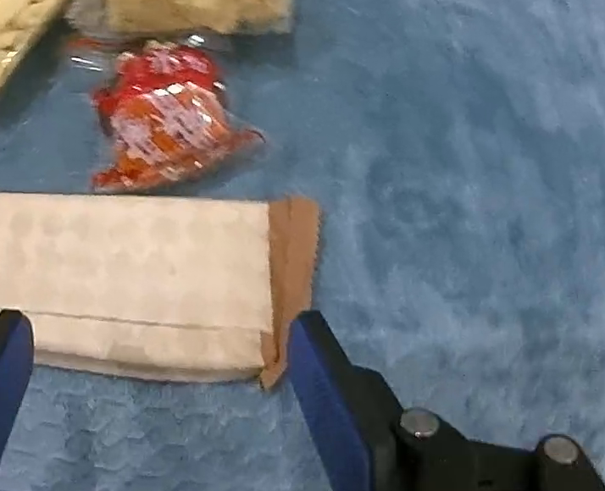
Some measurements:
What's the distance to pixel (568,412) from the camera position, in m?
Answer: 0.165
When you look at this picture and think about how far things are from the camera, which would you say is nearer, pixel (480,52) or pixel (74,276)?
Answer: pixel (74,276)
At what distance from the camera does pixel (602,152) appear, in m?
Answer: 0.199
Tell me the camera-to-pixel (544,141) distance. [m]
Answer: 0.197
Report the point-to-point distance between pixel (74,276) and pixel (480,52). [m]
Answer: 0.185
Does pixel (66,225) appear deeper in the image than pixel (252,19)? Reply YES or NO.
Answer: NO
